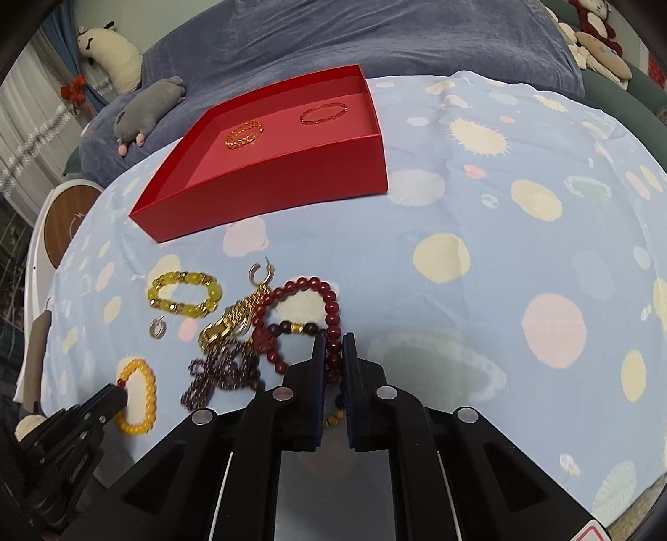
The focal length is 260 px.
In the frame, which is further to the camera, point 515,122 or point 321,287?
point 515,122

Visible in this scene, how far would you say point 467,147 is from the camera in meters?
0.197

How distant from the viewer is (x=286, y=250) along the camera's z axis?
0.180 metres

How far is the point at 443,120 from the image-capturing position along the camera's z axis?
0.224 m

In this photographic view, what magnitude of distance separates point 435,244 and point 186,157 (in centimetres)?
31.5

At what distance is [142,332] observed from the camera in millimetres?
177

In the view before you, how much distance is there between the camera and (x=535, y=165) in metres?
0.170

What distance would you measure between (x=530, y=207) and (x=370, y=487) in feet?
0.679

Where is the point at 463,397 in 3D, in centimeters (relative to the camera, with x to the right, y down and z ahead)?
(6.3, 6.1, 10.4)

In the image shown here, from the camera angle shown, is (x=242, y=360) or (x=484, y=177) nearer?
(x=242, y=360)

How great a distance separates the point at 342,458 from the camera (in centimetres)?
10.2

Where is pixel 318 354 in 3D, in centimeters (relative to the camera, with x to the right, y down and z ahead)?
(-0.6, 3.4, 10.0)

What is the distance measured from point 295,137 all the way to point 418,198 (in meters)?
0.173

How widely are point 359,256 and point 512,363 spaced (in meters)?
0.110

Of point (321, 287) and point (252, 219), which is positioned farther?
point (252, 219)

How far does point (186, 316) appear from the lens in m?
0.172

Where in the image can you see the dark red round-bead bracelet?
(332,316)

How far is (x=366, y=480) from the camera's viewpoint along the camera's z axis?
0.093 m

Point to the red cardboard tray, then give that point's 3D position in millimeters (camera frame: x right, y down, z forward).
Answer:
(290, 181), at (-30, -63, 177)
